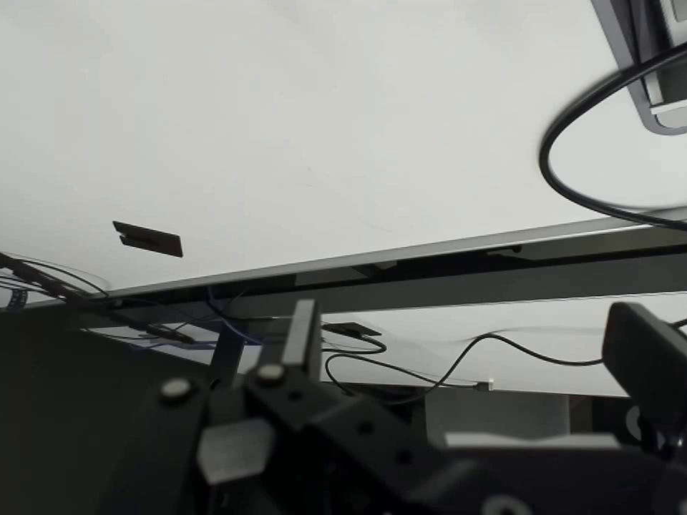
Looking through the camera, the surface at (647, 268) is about 21 inches away.
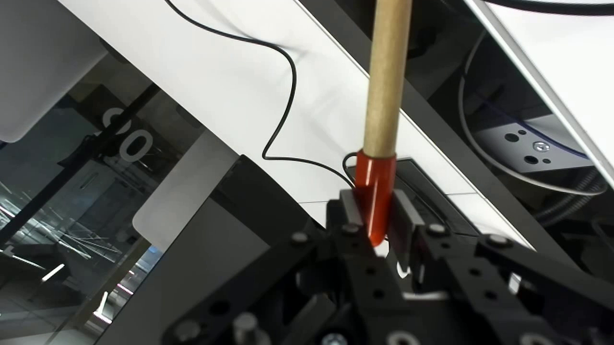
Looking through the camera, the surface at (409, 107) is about 19 inches away.
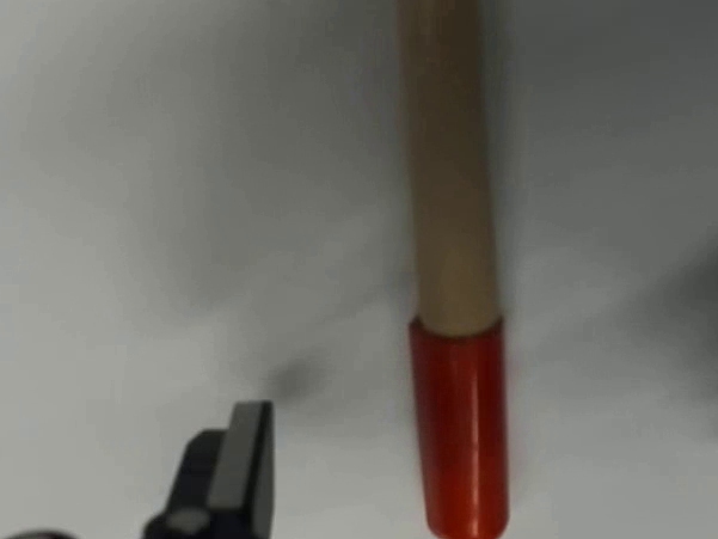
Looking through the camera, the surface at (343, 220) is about 6 inches away.
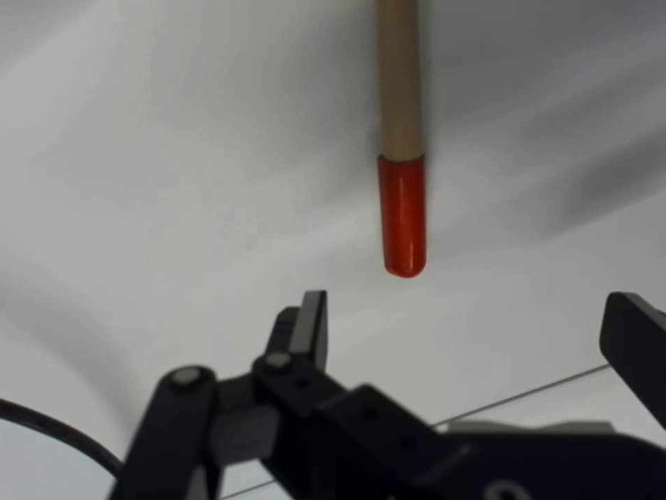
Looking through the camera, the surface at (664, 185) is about 7 inches away.
